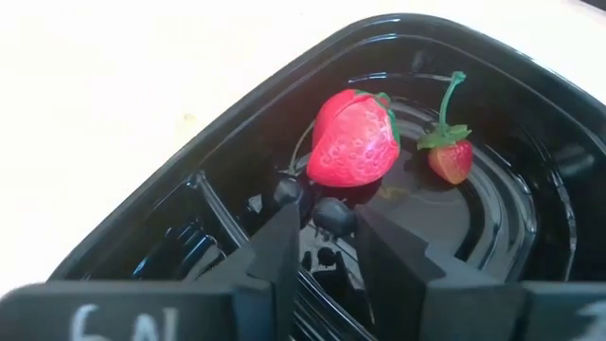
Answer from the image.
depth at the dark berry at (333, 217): 13 centimeters
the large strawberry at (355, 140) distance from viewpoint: 13 centimeters
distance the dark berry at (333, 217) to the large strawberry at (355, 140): 3 centimeters
